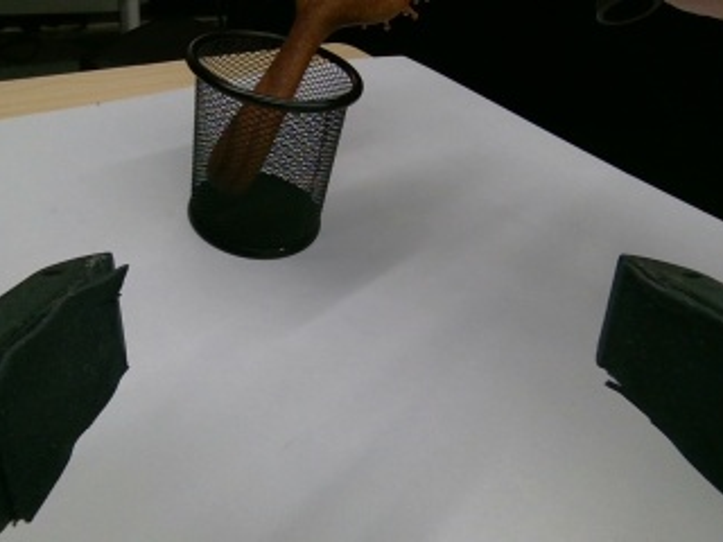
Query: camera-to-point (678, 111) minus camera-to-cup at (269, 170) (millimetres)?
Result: 297
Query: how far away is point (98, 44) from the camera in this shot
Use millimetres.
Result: 1847
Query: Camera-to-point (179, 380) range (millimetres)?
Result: 212
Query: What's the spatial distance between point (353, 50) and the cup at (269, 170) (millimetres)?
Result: 437
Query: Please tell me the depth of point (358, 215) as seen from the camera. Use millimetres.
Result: 340
